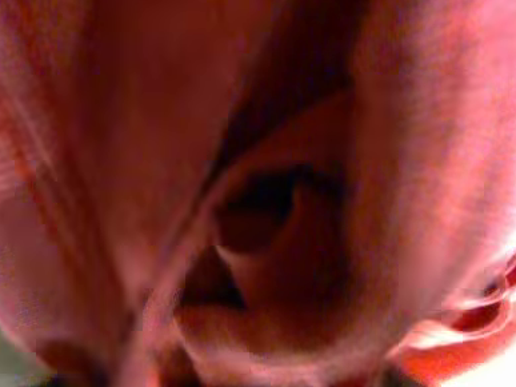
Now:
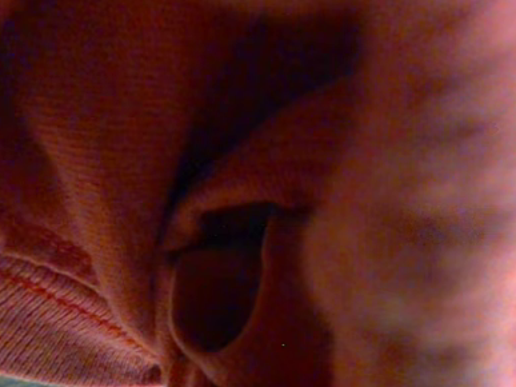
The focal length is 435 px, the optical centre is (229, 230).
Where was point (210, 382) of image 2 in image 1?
on the gripper
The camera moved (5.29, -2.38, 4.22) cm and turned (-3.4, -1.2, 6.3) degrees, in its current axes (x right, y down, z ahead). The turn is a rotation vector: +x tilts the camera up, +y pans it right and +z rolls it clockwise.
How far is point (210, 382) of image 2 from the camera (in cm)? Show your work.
Same point in image 1: it moves with the camera, so can't triangulate
Depth by eye ≈ 7.3 cm
